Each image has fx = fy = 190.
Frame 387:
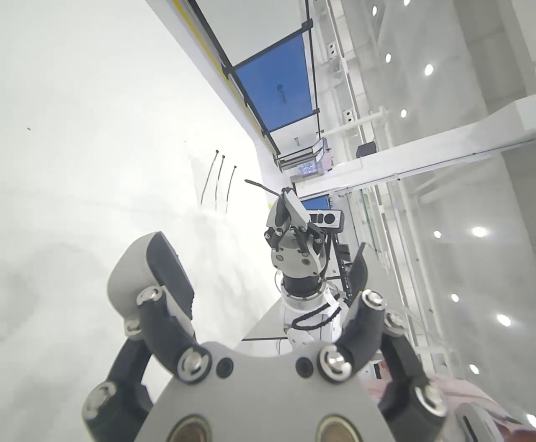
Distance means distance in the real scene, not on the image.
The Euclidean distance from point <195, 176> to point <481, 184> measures 3.8 m.
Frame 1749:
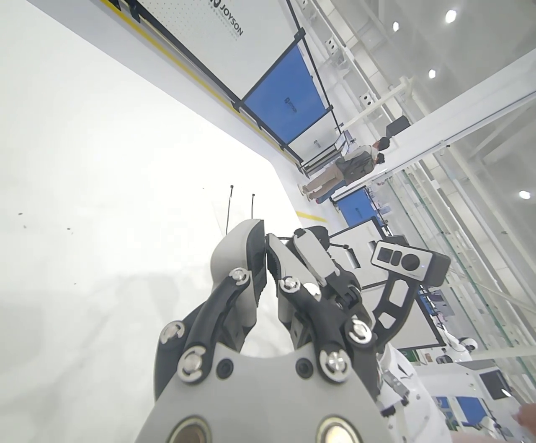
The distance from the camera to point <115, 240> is 0.2 m.
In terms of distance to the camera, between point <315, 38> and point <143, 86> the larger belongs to point <315, 38>.
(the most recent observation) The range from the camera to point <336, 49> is 3.4 m.
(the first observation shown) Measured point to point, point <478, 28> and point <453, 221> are 2.5 m apart.
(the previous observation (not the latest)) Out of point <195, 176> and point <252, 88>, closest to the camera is point <195, 176>.
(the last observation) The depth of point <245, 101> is 2.3 m.
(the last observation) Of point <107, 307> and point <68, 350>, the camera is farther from point <107, 307>.
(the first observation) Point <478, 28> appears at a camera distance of 2.2 m.
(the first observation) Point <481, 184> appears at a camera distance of 2.5 m.
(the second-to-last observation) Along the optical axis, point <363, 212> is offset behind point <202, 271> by 3.9 m.
